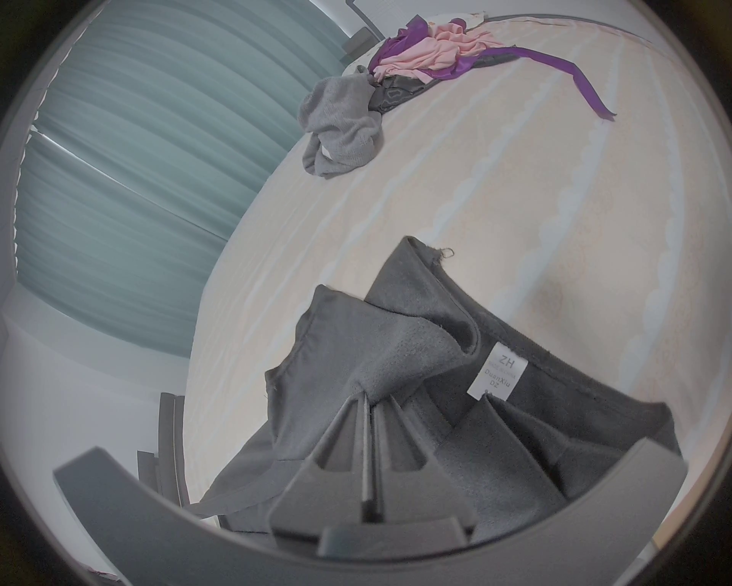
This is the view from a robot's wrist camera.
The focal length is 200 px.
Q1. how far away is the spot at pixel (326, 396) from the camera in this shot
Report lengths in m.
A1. about 0.149 m

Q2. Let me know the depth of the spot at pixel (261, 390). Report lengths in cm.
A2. about 21.9 cm

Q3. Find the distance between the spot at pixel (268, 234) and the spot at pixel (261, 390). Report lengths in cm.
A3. about 35.1 cm

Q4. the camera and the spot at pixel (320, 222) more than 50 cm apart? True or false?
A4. false

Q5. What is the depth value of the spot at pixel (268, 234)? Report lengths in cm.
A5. about 42.8 cm

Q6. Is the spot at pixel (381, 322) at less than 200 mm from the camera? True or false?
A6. true

